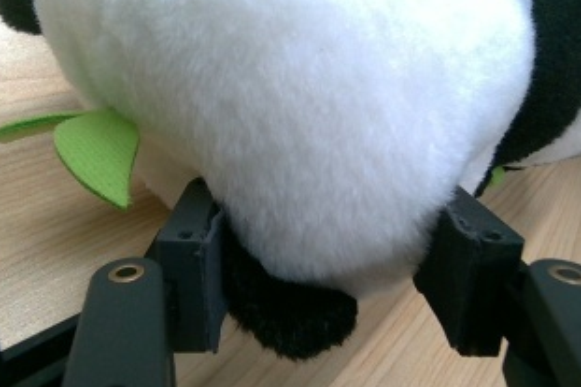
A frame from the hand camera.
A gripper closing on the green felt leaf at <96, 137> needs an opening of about 1.5 centimetres.
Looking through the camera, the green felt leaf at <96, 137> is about 8.7 centimetres away.
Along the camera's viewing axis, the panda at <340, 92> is 7.1 centimetres out.
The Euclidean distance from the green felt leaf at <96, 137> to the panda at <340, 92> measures 5.3 centimetres.
